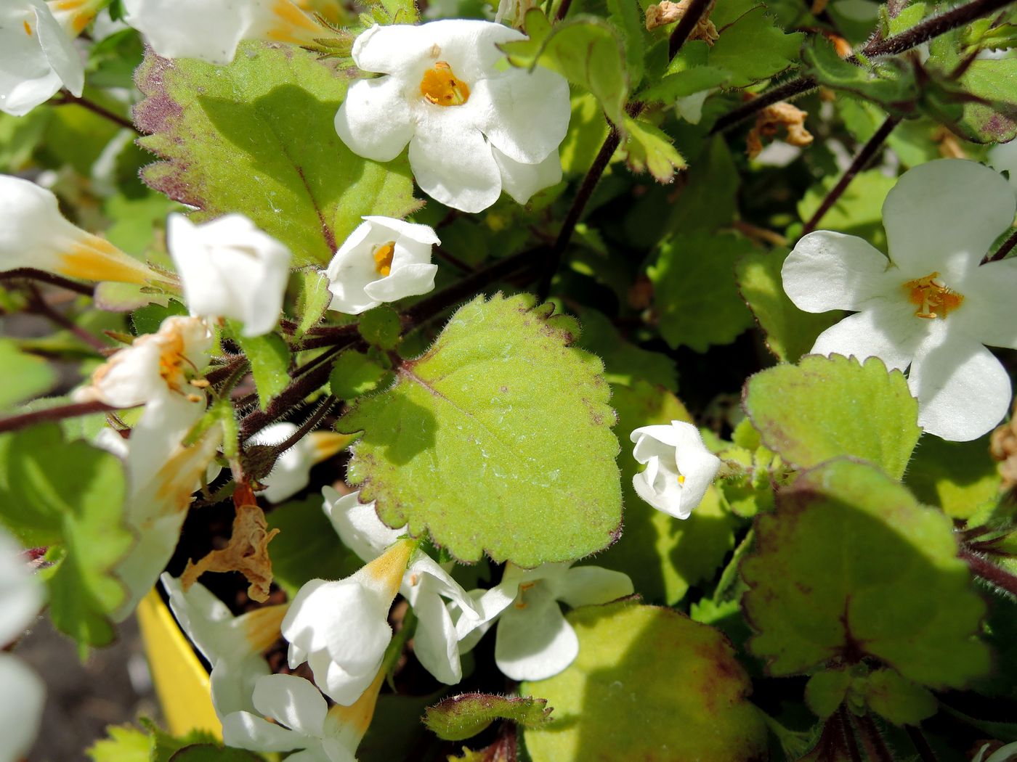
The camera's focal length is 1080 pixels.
Input: Between the hairy stem near 852,172 and the white flower near 455,111, how far is it, in cm? A rough figure will do. Don't use digits.
Output: Four centimetres.
Input: Along the viewing direction, how far away is the white flower near 455,111, in cm? A rough figure will do. Don't use digits.
Output: Eight centimetres.
Input: How about the white flower near 455,111, does it exceed 3 centimetres across?
Output: No.
